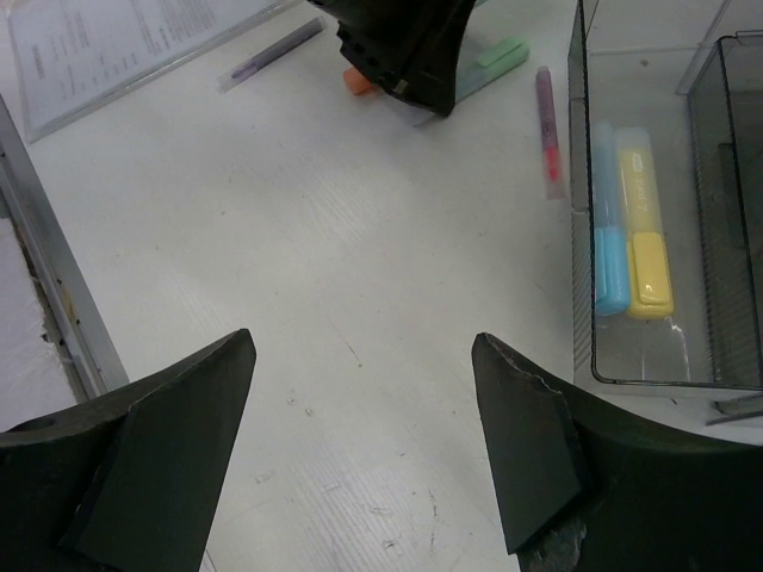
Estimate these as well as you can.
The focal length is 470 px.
Q1. From the camera's view, if the gripper moved a little leftward, would the space between it and the blue highlighter @ x=610, y=253 get larger or smaller?
A1. larger

Q2. Which vertical edge of the picture, right or left, is furthest from the organizer @ x=665, y=74?
A2. left

